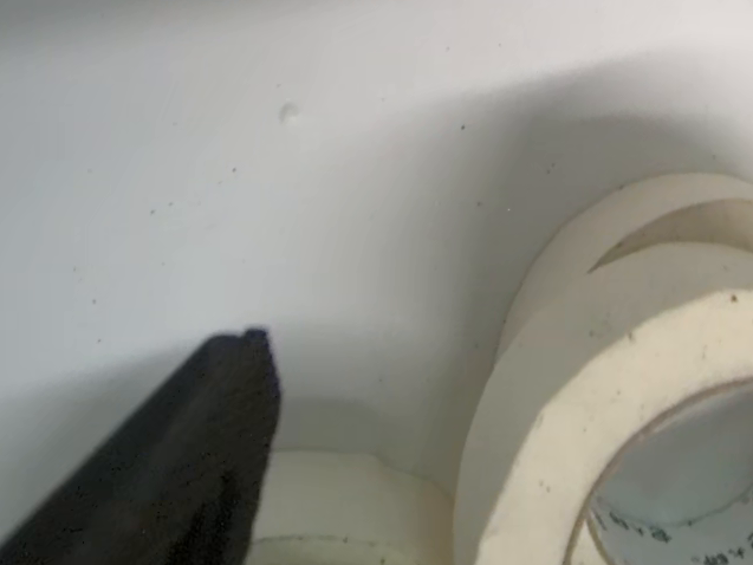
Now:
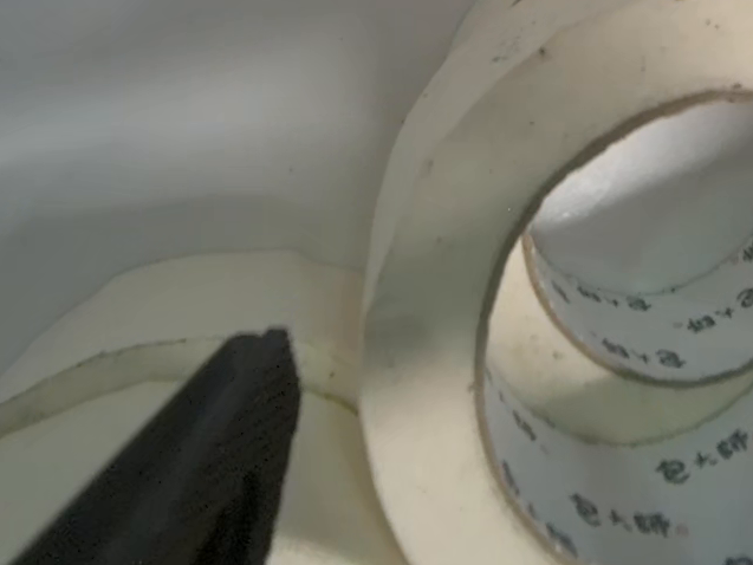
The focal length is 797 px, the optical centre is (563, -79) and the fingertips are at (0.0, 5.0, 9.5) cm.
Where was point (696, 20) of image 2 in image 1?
[746, 319]
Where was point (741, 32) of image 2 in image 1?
out of view
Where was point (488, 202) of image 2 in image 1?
[580, 456]
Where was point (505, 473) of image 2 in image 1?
out of view
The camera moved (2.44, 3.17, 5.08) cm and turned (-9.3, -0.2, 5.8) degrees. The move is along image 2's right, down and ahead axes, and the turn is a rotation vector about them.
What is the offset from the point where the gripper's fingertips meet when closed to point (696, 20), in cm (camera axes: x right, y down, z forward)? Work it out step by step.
In image 1: (746, 319)
Lens distortion: small, but non-square pixels can throw off triangulation
Depth ≈ 12.9 cm
Right of the camera = (x - centre x) × depth / focal length = (696 - 563) × 12.9 / 797 = 2.2 cm
Down from the camera = (y - centre y) × depth / focal length = (20 - (-79)) × 12.9 / 797 = 1.6 cm
Offset = (right, down, depth) - fingertips = (2.2, 1.6, 12.9) - (0.0, 5.0, 9.5) = (2.2, -3.4, 3.4) cm
Is that point where the fingertips would close? no
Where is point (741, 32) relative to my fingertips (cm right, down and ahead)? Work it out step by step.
In image 1: out of view, so can't triangulate
Depth ≈ 13.0 cm
Right of the camera = (x - centre x) × depth / focal length = (741 - 563) × 13.0 / 797 = 2.9 cm
Down from the camera = (y - centre y) × depth / focal length = (32 - (-79)) × 13.0 / 797 = 1.8 cm
Offset = (right, down, depth) - fingertips = (2.9, 1.8, 13.0) - (0.0, 5.0, 9.5) = (2.9, -3.2, 3.5) cm
Is that point where the fingertips would close? no
